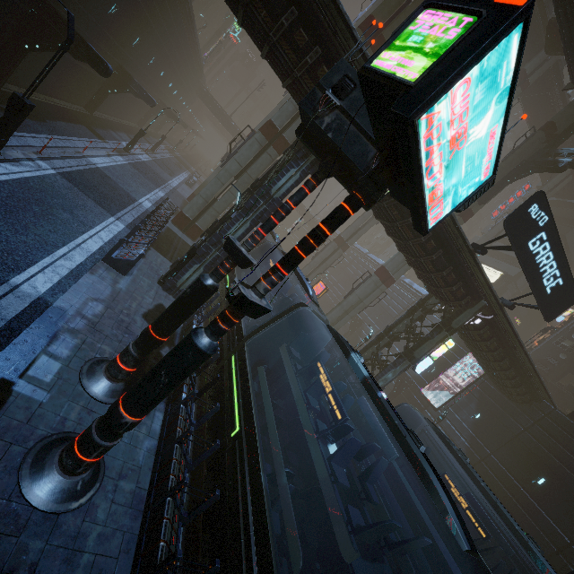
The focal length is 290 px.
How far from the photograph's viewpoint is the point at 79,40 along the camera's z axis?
47.1 feet

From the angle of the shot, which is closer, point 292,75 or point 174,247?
point 292,75

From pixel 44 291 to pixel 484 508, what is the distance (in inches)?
1186

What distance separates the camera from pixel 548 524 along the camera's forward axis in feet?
62.0

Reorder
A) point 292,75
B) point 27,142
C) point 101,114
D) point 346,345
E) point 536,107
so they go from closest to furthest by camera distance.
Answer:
1. point 346,345
2. point 292,75
3. point 27,142
4. point 101,114
5. point 536,107

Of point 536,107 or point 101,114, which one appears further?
point 536,107

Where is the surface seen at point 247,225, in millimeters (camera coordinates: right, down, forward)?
(-1774, -2731, 12758)

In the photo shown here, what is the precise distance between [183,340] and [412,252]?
14.1 metres

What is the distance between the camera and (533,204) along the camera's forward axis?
39.7ft

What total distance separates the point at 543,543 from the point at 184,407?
2577 cm

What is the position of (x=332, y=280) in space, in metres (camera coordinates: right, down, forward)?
(8.64, -1.28, 54.75)

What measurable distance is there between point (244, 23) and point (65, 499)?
15.3 meters

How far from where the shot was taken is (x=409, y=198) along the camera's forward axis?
437 centimetres

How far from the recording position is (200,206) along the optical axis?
21.2 metres

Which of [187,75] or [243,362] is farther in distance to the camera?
[187,75]

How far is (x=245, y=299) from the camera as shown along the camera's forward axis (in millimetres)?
4332

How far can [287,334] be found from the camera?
10.8 metres

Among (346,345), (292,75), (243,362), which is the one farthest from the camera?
(292,75)

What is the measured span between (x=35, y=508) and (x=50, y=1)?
21669 mm

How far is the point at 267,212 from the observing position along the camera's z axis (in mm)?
12695

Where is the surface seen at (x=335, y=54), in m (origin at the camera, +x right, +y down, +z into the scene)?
(1.75, -8.32, 10.27)

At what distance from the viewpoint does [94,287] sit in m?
9.73

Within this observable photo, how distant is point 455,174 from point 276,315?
7.75 metres
